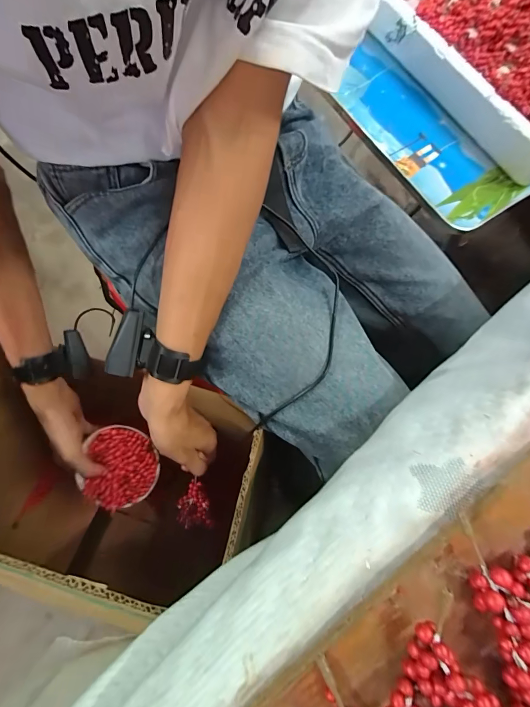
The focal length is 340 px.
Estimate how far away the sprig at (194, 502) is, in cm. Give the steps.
Edge pixels: (194, 477), (203, 527)
True span ~ 6.7 cm
Span in pixels = sqrt((203 - 194)**2 + (527 - 477)**2) = 51 px
Distance from the camera = focal length * true span / span in pixels = 340 * 6.7 / 51 = 44.7 cm
